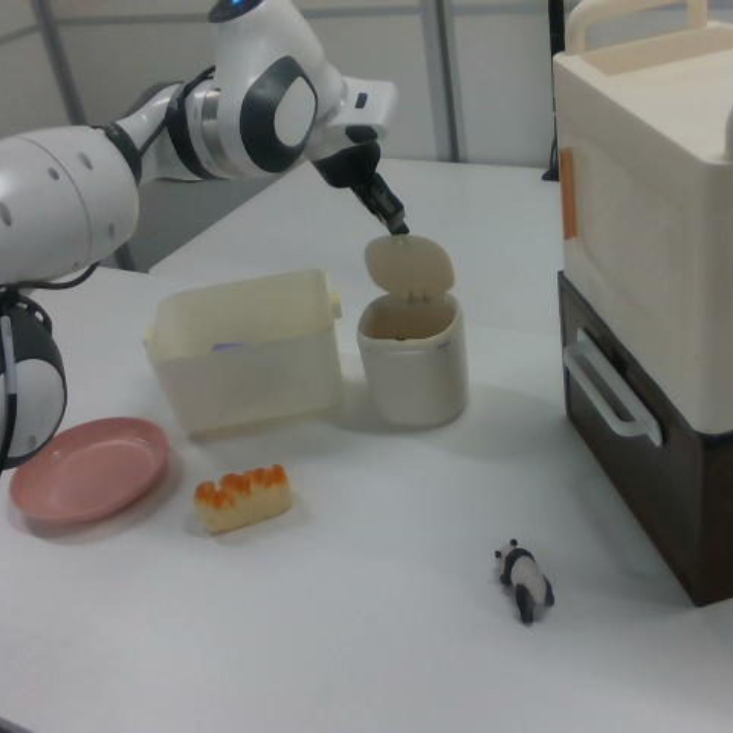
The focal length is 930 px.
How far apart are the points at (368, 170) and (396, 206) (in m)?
0.052
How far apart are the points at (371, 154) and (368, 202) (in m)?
0.069
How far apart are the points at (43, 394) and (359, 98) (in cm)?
49.9
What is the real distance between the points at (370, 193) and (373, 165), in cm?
3.1
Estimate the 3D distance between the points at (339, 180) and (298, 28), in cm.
18.2
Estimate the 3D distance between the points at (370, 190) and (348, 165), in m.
0.044
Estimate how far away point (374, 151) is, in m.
1.036
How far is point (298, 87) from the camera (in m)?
0.889
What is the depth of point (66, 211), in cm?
67.2
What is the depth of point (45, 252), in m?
0.666
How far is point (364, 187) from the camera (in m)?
1.046
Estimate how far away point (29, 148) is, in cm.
67.4
